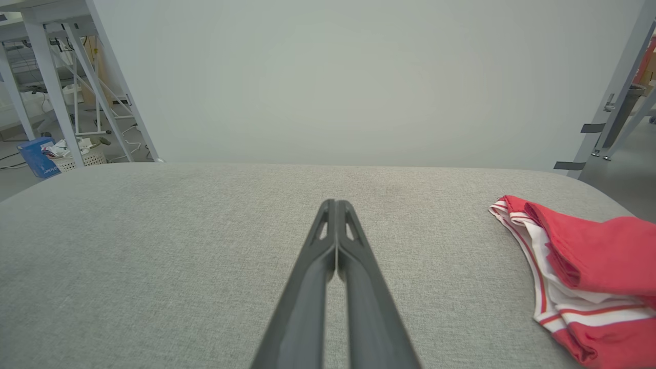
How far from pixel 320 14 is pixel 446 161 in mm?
444

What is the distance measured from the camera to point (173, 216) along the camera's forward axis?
13.42 inches

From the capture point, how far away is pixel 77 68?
189.6 cm

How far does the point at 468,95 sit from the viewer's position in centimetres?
54.0

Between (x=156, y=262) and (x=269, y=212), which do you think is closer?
(x=156, y=262)

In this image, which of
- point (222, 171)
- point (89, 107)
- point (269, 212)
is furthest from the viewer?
point (89, 107)

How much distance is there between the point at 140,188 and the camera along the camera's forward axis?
418mm

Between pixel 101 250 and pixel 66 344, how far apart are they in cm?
11.8

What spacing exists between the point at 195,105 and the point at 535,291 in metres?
0.80

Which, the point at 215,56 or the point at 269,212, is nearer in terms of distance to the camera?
the point at 269,212

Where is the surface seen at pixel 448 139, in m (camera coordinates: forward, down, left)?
(0.599, -0.105, -0.291)

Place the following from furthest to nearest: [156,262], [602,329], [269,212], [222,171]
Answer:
[222,171]
[269,212]
[156,262]
[602,329]

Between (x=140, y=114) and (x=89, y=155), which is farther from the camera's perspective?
(x=89, y=155)

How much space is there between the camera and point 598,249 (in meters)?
0.21

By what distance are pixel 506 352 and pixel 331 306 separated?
0.445ft

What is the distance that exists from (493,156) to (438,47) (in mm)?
287

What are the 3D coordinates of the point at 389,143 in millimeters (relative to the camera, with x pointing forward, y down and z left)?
(636, -100, -158)

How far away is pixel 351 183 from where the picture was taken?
1.313 ft

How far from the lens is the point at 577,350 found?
6.68 inches

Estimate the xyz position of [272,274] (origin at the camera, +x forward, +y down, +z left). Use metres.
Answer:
(0.249, 0.091, 0.053)

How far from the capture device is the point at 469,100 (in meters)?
0.55

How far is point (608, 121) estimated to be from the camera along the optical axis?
504 millimetres

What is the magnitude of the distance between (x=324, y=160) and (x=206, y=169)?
31.8 cm
